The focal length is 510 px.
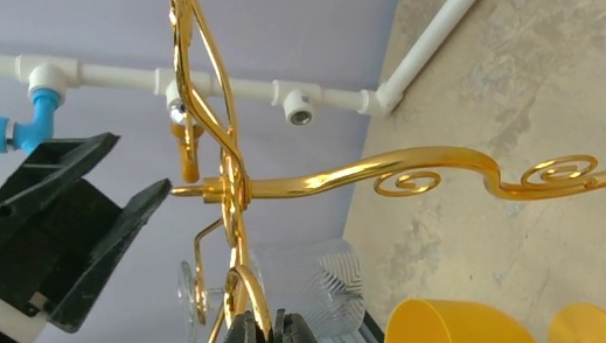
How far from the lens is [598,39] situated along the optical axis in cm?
43.4

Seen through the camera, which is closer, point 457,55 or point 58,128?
point 457,55

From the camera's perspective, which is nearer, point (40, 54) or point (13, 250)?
point (13, 250)

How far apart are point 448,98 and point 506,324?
1.041 ft

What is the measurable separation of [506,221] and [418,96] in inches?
8.74

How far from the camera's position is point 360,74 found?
77.5 centimetres

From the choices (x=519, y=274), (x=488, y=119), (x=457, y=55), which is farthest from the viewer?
(x=457, y=55)

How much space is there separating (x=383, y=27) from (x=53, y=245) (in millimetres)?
575

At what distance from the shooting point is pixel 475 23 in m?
0.576

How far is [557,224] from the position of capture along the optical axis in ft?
1.484

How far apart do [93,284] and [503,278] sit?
0.382m

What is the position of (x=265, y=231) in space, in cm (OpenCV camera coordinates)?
(-6.3, 10.1, 83.7)

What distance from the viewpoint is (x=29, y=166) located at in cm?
33.9

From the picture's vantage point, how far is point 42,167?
33.0cm

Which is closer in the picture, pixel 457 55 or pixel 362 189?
pixel 457 55

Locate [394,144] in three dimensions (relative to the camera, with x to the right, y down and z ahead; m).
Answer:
(0.125, -0.037, 0.716)

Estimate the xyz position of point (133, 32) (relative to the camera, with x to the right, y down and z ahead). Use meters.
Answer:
(-0.224, -0.183, 0.670)

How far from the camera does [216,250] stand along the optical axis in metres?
0.826

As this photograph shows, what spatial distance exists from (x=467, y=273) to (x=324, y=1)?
41.7 centimetres

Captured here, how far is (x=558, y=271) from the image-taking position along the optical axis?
0.445 metres

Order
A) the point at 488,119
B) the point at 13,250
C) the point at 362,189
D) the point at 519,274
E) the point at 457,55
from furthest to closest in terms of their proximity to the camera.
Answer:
the point at 362,189 → the point at 457,55 → the point at 488,119 → the point at 519,274 → the point at 13,250

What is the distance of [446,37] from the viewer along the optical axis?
2.040 ft

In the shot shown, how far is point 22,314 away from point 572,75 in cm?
47.2
